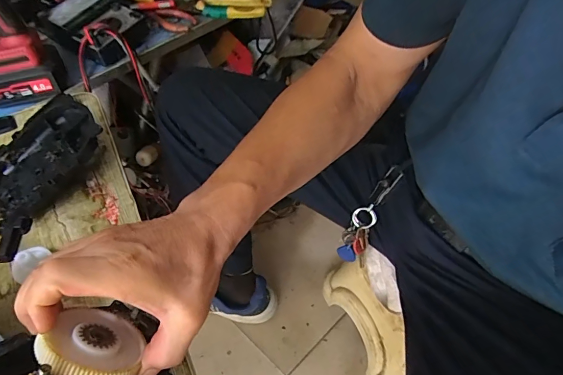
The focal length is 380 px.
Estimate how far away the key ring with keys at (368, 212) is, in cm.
53.0
